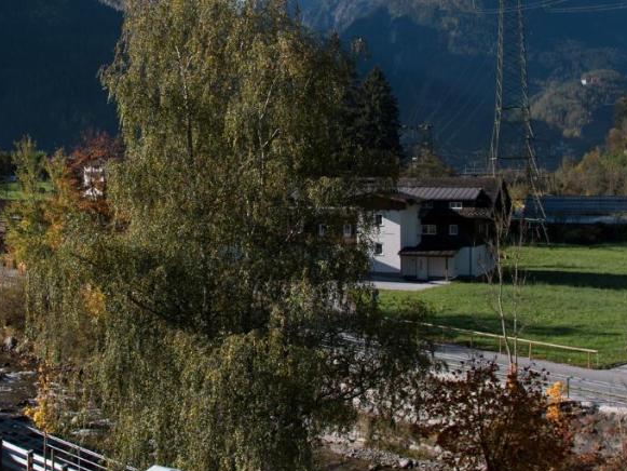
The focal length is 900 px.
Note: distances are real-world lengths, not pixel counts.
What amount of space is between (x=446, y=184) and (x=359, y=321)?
161ft

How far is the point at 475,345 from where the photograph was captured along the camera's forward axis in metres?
38.2

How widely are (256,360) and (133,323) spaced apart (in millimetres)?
2728

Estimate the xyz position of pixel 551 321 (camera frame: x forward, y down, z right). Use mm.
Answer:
(43980, 3847, 10736)

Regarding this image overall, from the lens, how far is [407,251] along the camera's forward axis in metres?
58.1

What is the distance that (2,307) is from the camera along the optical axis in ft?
145

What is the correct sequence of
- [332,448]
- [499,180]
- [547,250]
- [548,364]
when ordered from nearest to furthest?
1. [332,448]
2. [548,364]
3. [499,180]
4. [547,250]

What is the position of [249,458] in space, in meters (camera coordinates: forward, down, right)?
(14.99, 3.63, -1.07)

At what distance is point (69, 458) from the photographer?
2269 cm

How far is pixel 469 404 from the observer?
55.6 ft

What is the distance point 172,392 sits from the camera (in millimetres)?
15991

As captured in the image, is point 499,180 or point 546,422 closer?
point 546,422

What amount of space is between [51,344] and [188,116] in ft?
17.7

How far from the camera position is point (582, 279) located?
5963cm

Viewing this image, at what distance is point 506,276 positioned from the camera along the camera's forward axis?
5963 cm

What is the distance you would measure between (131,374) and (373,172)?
587 centimetres

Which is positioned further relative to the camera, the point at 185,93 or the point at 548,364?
the point at 548,364

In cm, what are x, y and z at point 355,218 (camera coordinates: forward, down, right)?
(1657, -31, 73)

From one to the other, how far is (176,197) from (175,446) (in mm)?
4472

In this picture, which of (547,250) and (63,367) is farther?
(547,250)

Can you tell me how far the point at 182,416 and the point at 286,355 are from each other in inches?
82.8

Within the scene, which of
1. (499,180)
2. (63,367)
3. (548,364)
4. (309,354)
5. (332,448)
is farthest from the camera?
(499,180)

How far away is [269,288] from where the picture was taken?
647 inches
